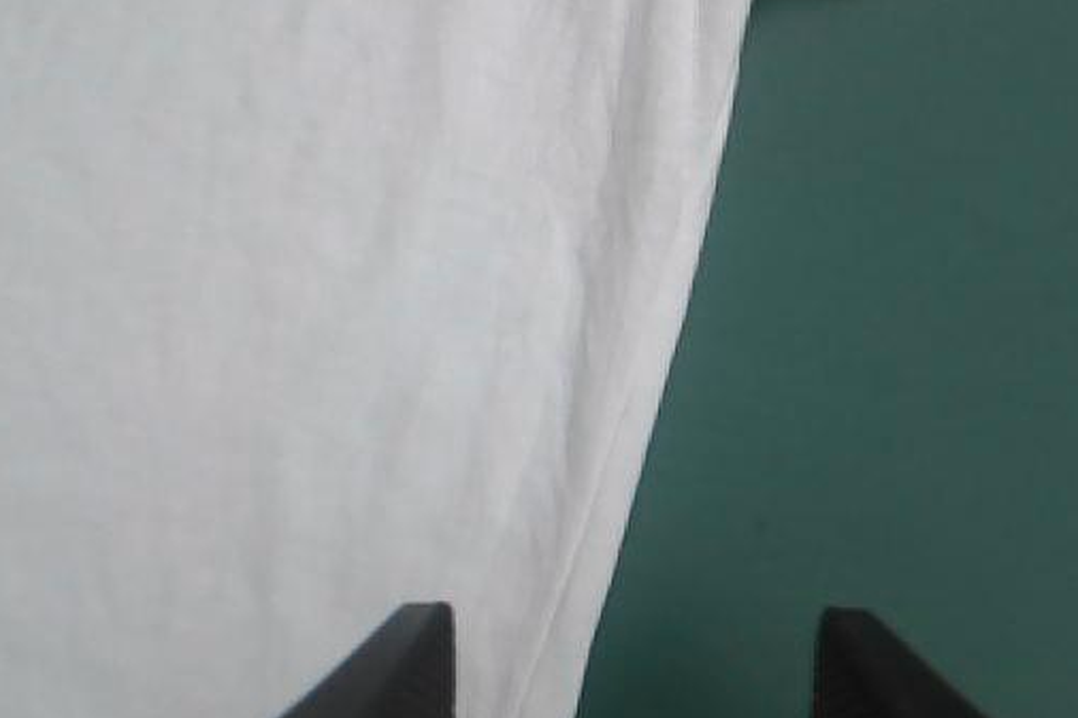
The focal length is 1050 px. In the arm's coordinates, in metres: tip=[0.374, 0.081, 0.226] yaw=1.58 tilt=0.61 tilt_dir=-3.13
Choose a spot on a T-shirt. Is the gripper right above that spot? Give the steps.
T-shirt: at (265, 263)
Going straight down, the gripper lands at: (624, 677)
Gap right in the picture ≈ -0.099 m
Gap up in the picture ≈ 0.108 m
Picture right, in the arm's axes = (cos(yaw), sin(yaw)) = (cos(1.58), sin(1.58)) = (-0.009, 1.000)
Picture up, in the arm's axes = (-sin(yaw), cos(yaw)) = (-1.000, -0.009)
Move = gap right × picture right + gap up × picture up = -0.099 × (-0.009, 1.000) + 0.108 × (-1.000, -0.009) = (-0.107, -0.100) m
Goal = tip + move = (0.374, 0.081) + (-0.107, -0.100) = (0.267, -0.019) m
Distance to move = √((-0.107)² + (-0.100)²) = 0.146 m
Lined up (within 0.02 m)? 0.146 ≥ 0.02, so no
